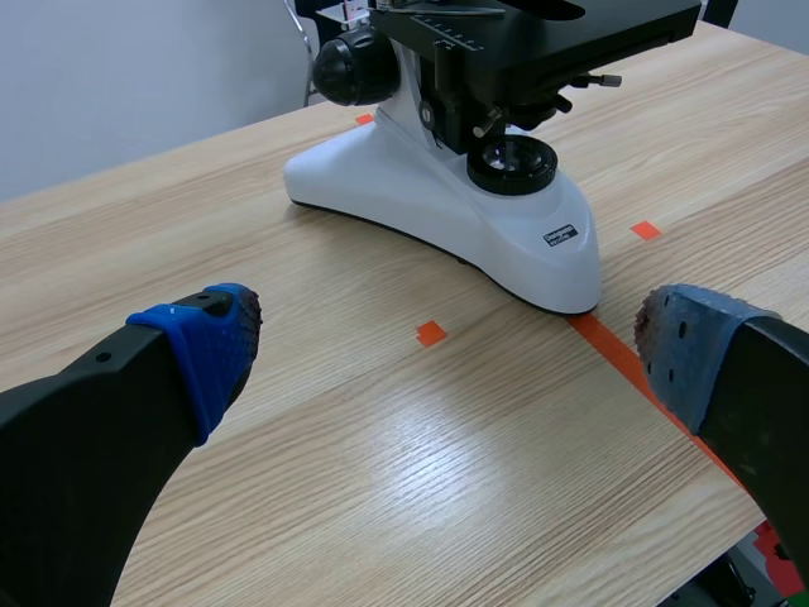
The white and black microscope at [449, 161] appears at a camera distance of 15 inches.
